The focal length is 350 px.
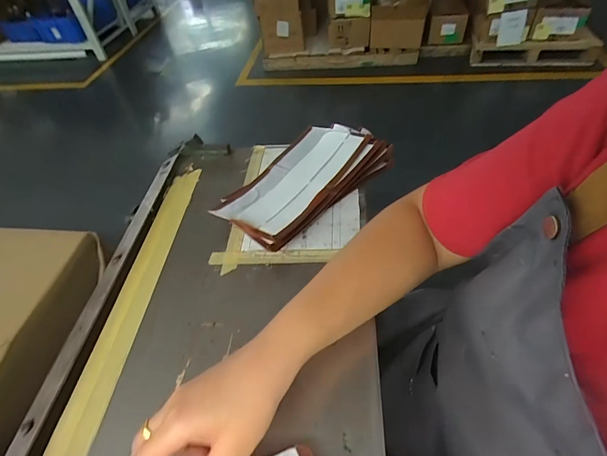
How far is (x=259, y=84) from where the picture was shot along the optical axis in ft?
8.576

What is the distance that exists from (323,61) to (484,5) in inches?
40.06

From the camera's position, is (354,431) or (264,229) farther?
(264,229)

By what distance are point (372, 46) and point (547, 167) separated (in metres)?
2.269

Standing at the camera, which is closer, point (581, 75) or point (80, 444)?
point (80, 444)

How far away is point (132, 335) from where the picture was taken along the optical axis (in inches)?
14.29

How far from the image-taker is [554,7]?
1.824m

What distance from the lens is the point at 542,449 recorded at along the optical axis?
7.26 inches

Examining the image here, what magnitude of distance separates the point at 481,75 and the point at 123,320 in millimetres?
2308

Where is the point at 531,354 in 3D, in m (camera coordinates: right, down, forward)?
(0.121, 0.067, 0.185)

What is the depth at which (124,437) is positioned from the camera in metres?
0.295

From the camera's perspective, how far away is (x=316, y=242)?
418 millimetres

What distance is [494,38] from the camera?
1.938m

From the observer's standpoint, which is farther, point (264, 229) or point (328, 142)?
point (328, 142)

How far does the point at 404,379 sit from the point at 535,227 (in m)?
0.298

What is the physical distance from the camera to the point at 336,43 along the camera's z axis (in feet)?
7.565

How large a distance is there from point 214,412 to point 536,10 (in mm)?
2394

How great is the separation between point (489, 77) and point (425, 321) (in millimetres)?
2027

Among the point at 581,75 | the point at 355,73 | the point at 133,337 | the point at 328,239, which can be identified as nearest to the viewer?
the point at 133,337

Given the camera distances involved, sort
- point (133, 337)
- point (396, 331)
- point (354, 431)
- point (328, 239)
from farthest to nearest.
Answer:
point (396, 331)
point (328, 239)
point (133, 337)
point (354, 431)

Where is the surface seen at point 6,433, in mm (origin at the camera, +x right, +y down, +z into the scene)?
(-409, 282, 479)

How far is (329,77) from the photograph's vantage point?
2.521 meters

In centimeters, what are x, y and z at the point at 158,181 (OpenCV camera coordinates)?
(-21.5, -6.8, 51.6)
